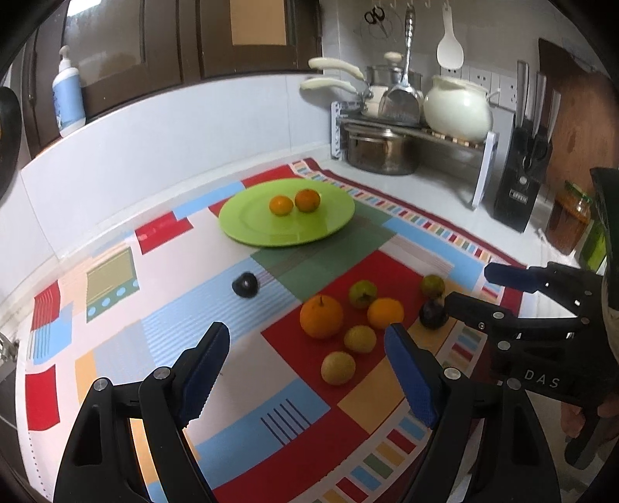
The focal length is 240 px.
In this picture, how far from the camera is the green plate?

approx. 0.366 m

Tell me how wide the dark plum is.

approx. 0.029 m

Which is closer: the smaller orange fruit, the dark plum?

the smaller orange fruit

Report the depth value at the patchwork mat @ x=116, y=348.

approx. 0.198 m

